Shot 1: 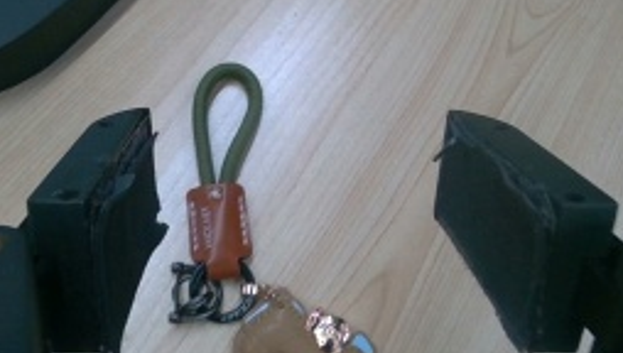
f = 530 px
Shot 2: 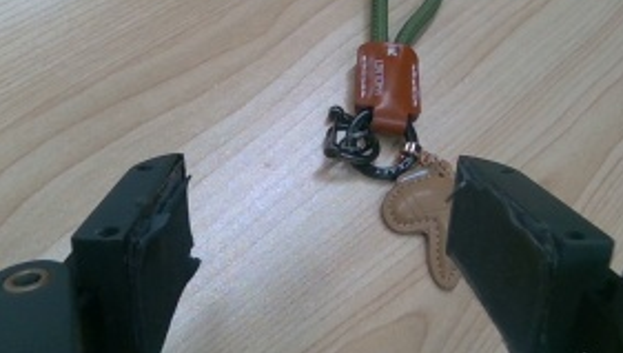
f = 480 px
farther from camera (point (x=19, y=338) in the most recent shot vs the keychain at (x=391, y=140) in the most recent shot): The keychain at (x=391, y=140) in the most recent shot
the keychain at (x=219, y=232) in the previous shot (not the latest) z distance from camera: 22.1 centimeters
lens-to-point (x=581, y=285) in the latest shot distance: 7.8 centimeters
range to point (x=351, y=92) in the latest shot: 19.9 centimeters
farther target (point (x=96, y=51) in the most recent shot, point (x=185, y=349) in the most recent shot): Point (x=96, y=51) in the most recent shot
